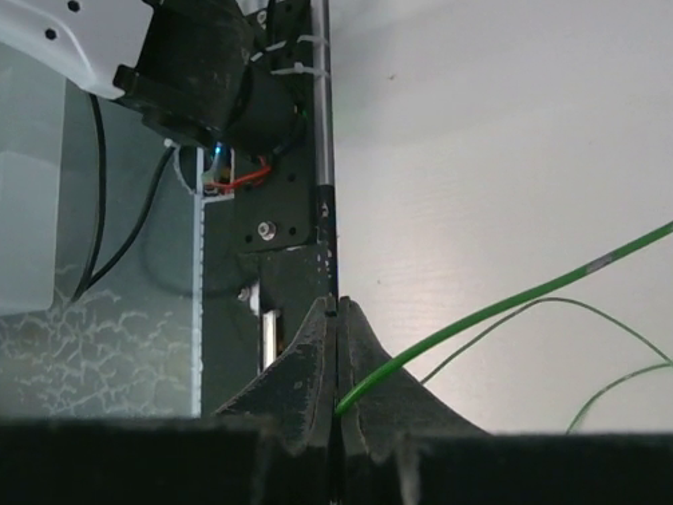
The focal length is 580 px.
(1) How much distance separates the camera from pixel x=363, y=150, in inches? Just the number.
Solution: 16.2
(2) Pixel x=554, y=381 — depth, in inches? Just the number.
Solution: 12.8
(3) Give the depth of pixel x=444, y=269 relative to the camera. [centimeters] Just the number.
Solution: 36.6
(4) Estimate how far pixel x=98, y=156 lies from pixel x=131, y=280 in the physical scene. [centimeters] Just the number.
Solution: 13.9
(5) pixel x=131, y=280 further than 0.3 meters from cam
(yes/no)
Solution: Yes
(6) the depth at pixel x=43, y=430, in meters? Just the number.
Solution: 0.034
